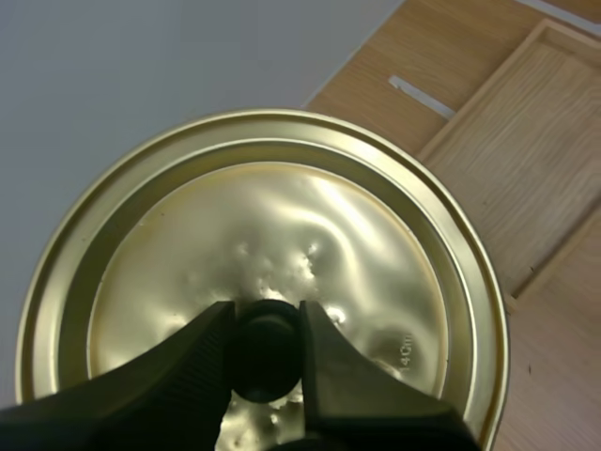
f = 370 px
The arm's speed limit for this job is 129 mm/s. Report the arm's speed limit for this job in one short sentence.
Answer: The arm's speed limit is 129 mm/s.
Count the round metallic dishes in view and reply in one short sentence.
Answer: There is one round metallic dish in view.
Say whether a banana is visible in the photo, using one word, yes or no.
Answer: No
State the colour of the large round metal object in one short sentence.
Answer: The large round metal object is gold.
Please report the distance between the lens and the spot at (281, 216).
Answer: 14.5 cm
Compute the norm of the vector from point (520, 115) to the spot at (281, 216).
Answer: 33.6 cm
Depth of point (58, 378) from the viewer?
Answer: 12.8 cm
